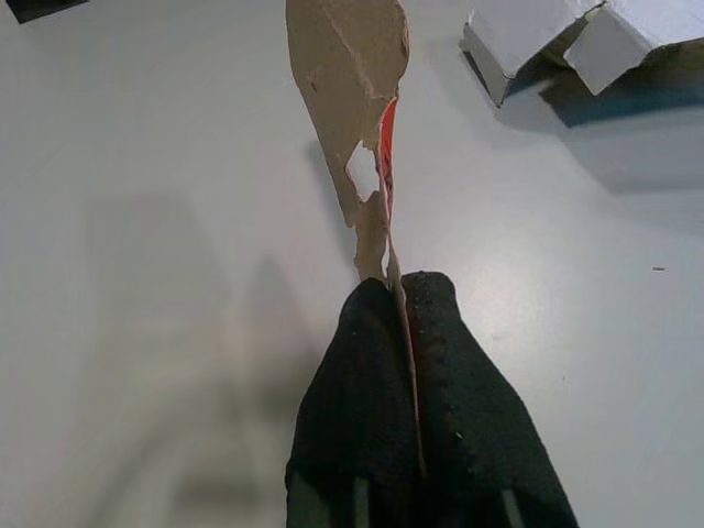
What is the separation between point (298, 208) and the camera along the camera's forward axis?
0.210 metres

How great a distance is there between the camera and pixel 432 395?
0.209 ft

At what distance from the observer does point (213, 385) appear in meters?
0.153

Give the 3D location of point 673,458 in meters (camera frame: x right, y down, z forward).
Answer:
(0.088, 0.054, 0.124)

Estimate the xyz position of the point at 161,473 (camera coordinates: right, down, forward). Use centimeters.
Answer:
(-5.8, 6.3, 13.4)

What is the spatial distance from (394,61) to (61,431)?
151 millimetres

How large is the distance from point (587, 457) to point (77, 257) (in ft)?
0.702

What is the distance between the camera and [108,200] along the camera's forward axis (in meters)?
0.229

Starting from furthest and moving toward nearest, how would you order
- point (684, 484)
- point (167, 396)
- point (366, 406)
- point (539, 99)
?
point (539, 99)
point (167, 396)
point (684, 484)
point (366, 406)

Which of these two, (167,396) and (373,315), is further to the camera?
(167,396)

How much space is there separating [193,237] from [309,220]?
54 mm

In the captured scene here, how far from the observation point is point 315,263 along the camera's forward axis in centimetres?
18.7

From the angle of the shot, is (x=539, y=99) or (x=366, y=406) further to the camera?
(x=539, y=99)

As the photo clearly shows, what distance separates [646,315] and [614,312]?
0.40 inches

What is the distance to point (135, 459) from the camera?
13.7 cm

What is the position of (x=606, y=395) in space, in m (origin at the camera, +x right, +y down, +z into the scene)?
(0.076, 0.040, 0.136)

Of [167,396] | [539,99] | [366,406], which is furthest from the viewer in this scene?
[539,99]

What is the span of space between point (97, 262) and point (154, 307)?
0.044 metres

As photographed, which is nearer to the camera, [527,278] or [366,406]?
[366,406]

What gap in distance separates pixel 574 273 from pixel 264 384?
11.9 cm

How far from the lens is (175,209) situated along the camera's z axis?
21.9 centimetres

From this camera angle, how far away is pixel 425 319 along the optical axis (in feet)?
0.247

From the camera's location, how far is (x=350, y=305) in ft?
0.282
